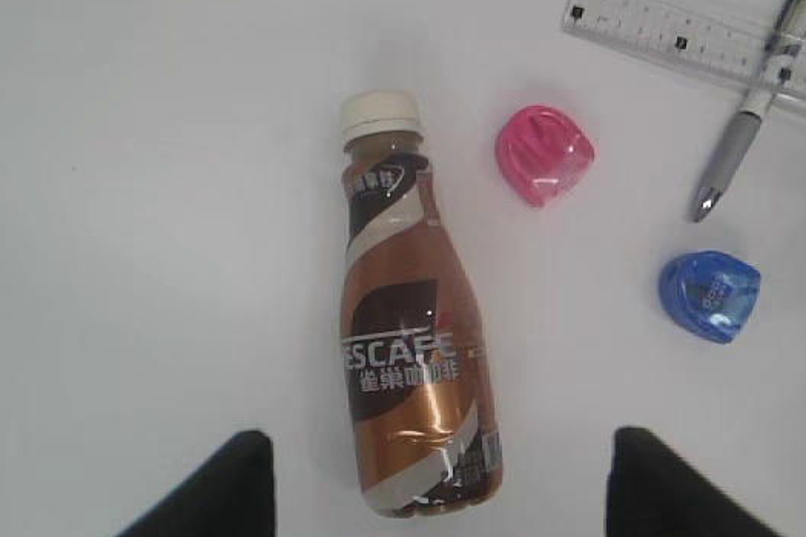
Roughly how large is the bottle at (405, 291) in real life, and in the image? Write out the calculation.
True size ≈ 16.4 cm
Endpoints: (377, 91), (437, 513)
Size in the image = √((437 − 377)² + (513 − 91)²) = 426 px
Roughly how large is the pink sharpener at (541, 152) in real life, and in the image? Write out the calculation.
True size ≈ 4.0 cm
Endpoints: (510, 121), (574, 185)
Size in the image = √((574 − 510)² + (185 − 121)²) = 91 px
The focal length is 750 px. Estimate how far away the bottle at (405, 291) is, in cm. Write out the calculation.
Depth = focal length × true size / size in the image = 750 × 16.4 / 426 = 28.9 cm
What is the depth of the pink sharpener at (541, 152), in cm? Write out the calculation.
Depth = focal length × true size / size in the image = 750 × 4.0 / 91 = 33.0 cm
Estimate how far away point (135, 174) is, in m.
0.324
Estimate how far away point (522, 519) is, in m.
0.338
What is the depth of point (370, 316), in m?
0.284
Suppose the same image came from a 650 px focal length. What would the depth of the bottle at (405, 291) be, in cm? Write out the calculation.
Depth = focal length × true size / size in the image = 650 × 16.4 / 426 = 25.0 cm
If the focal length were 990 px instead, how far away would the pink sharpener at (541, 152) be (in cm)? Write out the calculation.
Depth = focal length × true size / size in the image = 990 × 4.0 / 91 = 43.5 cm
